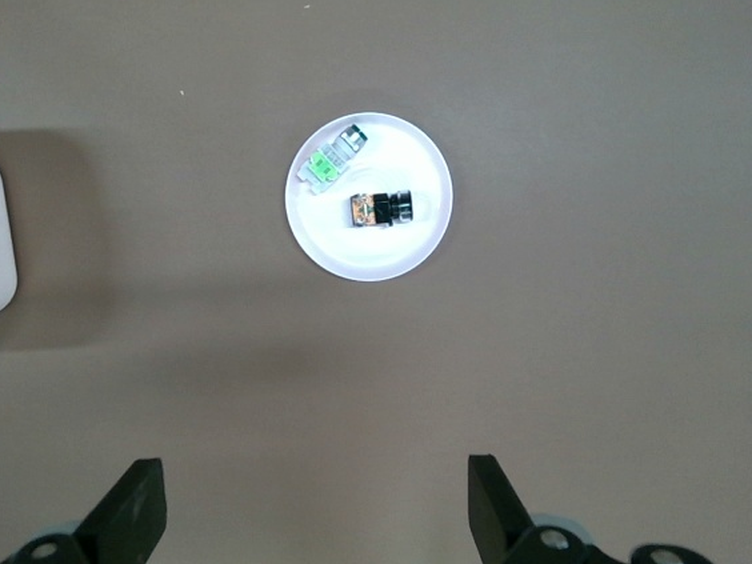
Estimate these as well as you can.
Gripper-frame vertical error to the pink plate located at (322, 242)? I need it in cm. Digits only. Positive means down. -5.1
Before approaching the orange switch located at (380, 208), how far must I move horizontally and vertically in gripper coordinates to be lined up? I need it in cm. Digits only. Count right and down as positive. (4.9, -8.9)
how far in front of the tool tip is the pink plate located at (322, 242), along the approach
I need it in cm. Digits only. 43.8
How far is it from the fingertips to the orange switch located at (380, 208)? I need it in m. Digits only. 0.430
